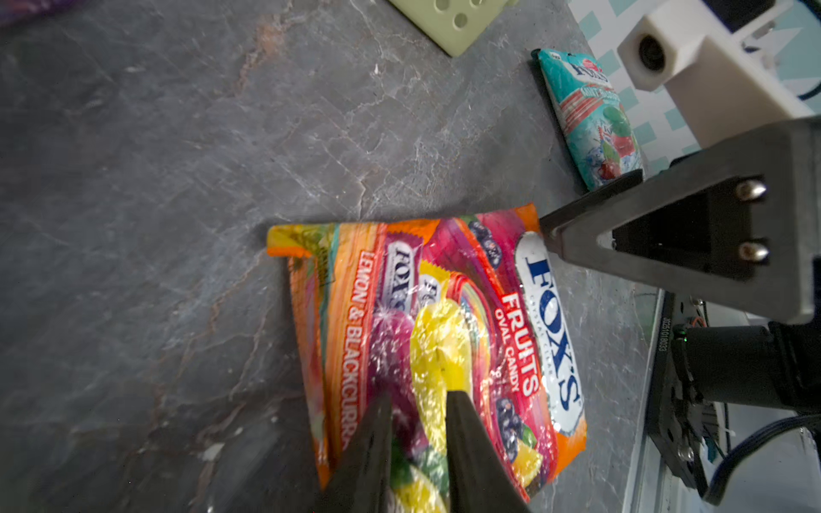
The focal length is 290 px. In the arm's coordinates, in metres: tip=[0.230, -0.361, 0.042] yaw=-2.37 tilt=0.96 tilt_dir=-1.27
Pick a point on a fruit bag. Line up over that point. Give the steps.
Fruit bag: pixel (444, 333)
Going straight down, the gripper lands at: (409, 409)
Error right in the picture ≈ 0.014 m
Error up in the picture ≈ 0.024 m
Picture right, in the arm's axes = (cos(yaw), sin(yaw)) = (cos(-2.37), sin(-2.37)) = (-0.717, -0.697)
Picture up, in the arm's axes = (-sin(yaw), cos(yaw)) = (0.697, -0.717)
Move = error right × picture right + error up × picture up = 0.014 × (-0.717, -0.697) + 0.024 × (0.697, -0.717) = (0.007, -0.027) m
Goal = tip + move = (0.230, -0.361) + (0.007, -0.027) = (0.237, -0.388) m
Distance to move = √(0.007² + (-0.027)²) = 0.028 m
Lined up already (within 0.02 m)? 0.028 ≥ 0.02, so no
